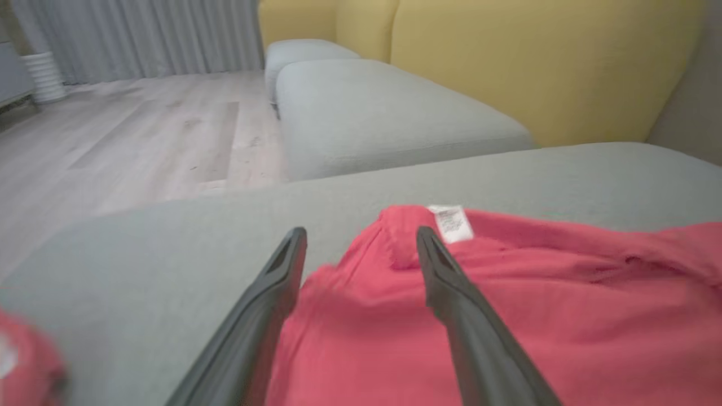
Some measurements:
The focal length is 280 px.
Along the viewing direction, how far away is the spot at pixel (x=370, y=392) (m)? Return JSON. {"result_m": 0.162}
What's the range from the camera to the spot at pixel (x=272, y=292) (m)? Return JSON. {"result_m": 0.075}
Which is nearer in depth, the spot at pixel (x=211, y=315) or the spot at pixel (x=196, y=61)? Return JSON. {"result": "spot at pixel (x=211, y=315)"}
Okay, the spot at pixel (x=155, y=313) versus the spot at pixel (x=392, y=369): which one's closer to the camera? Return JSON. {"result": "spot at pixel (x=392, y=369)"}
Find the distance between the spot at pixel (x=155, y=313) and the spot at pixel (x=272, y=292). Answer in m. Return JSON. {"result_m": 0.202}
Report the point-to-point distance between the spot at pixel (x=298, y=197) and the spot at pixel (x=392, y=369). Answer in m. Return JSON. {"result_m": 0.235}
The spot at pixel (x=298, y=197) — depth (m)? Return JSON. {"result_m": 0.348}
